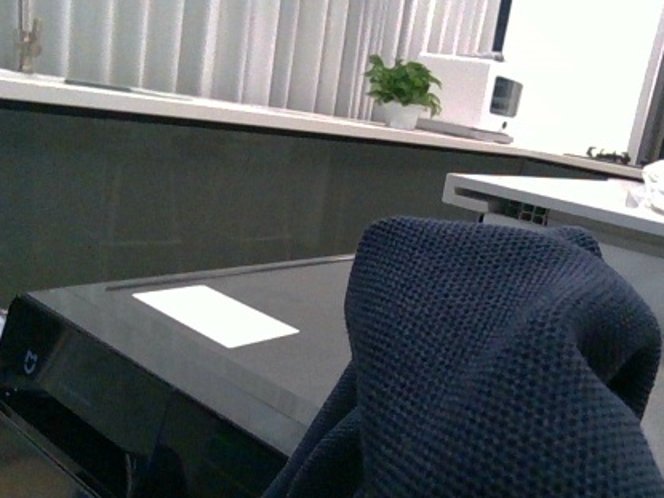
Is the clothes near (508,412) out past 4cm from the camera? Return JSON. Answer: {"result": true}
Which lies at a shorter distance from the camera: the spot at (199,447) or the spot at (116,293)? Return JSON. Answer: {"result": "spot at (199,447)"}
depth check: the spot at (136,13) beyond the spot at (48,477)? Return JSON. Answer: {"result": true}
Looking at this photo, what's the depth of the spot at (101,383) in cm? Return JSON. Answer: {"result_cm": 40.7}
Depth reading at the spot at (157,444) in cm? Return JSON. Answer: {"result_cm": 37.3}
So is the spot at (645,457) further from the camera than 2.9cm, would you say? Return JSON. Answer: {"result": true}
